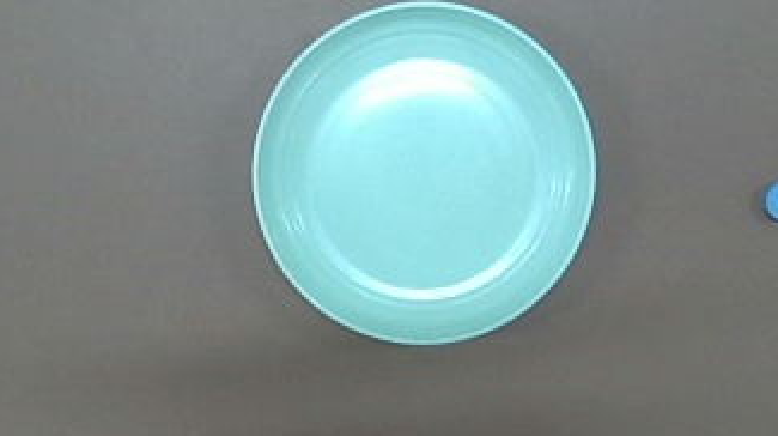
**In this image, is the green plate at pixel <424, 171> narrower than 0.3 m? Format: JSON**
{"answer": true}

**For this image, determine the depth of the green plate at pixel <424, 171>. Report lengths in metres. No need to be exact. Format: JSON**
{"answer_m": 0.56}

